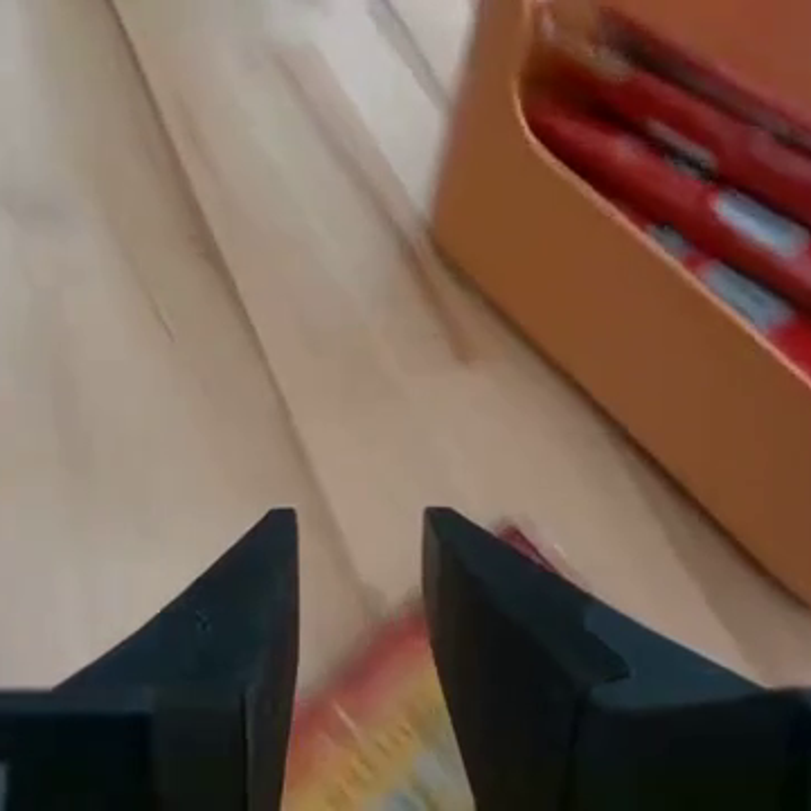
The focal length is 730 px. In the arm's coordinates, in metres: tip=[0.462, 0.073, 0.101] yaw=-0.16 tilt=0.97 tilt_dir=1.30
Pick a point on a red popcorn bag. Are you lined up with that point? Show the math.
Red popcorn bag: pixel (726, 145)
Spot straight below the gripper: (276, 701)
Gap right in the picture ≈ 0.145 m
Gap up in the picture ≈ 0.171 m
Picture right, in the arm's axes = (cos(yaw), sin(yaw)) = (cos(-0.16), sin(-0.16)) = (0.987, -0.159)
Picture up, in the arm's axes = (-sin(yaw), cos(yaw)) = (0.159, 0.987)
Move = gap right × picture right + gap up × picture up = 0.145 × (0.987, -0.159) + 0.171 × (0.159, 0.987) = (0.170, 0.146) m
New position = tip + move = (0.462, 0.073) + (0.170, 0.146) = (0.632, 0.219) m
Distance to move = √(0.170² + 0.146²) = 0.224 m
Lined up (within 0.02 m)? 0.224 ≥ 0.02, so no
